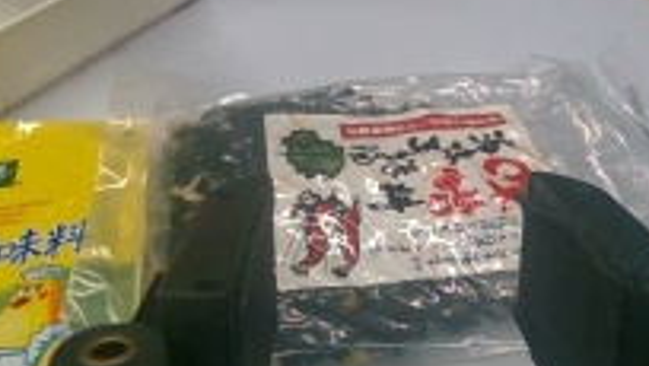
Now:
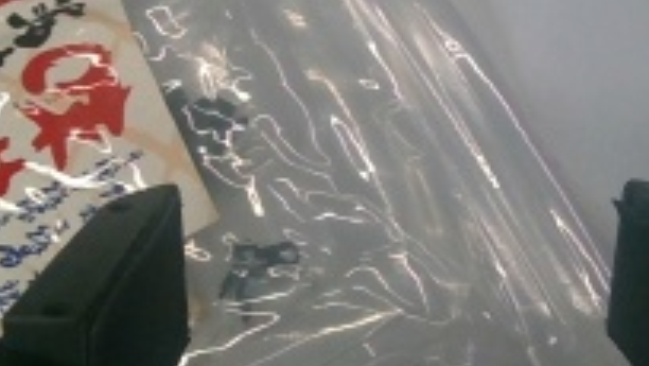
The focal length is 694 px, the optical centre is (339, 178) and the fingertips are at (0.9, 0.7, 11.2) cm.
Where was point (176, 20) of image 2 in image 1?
[562, 165]
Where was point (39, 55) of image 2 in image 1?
[493, 158]
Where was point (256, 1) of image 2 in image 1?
[604, 169]
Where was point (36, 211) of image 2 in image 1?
[489, 227]
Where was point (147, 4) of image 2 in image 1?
[549, 152]
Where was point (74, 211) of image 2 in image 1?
[510, 232]
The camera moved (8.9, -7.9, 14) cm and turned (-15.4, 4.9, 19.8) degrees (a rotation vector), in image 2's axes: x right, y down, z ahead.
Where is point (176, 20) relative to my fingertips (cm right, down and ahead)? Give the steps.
Match in image 1: (562, 165)
Lens distortion: small
Without the rotation = (562, 165) rotated by (15.4, -4.9, -19.8) degrees = (459, -90)
Shift in x = 459 - 176 = 283 px
Pixels from centre = 459 - 339 = 120 px
Depth = (focal length * move right - pixels from centre * move ahead) / shift = (694 * 8.9 - 120 * 14) / 283 = (6176.6 - 1680) / 283 = 4496.6 / 283 = 15.9 cm
Right of the camera = (x - centre x) * depth / focal length = (176 - 339) * 15.9 / 694 = -3.7 cm
Down from the camera = (y - centre y) * depth / focal length = (20 - 178) * 15.9 / 694 = -3.6 cm
Offset = (right, down, depth) - fingertips = (-3.7, -3.6, 15.9) - (0.9, 0.7, 11.2) = (-4.6, -4.3, 4.7) cm
Between the fingers? no
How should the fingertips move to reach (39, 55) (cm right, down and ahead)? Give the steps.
Match in image 1: (493, 158)
Lens distortion: small
Without the rotation = (493, 158) rotated by (15.4, -4.9, -19.8) degrees = (390, -73)
Shift in x = 390 - 39 = 351 px
Pixels from centre = 390 - 339 = 51 px
Depth = (focal length * move right - pixels from centre * move ahead) / shift = (694 * 8.9 - 51 * 14) / 351 = (6176.6 - 714) / 351 = 5462.6 / 351 = 15.6 cm
Right of the camera = (x - centre x) * depth / focal length = (39 - 339) * 15.6 / 694 = -6.7 cm
Down from the camera = (y - centre y) * depth / focal length = (55 - 178) * 15.6 / 694 = -2.8 cm
Offset = (right, down, depth) - fingertips = (-6.7, -2.8, 15.6) - (0.9, 0.7, 11.2) = (-7.6, -3.5, 4.4) cm
Between the fingers? no
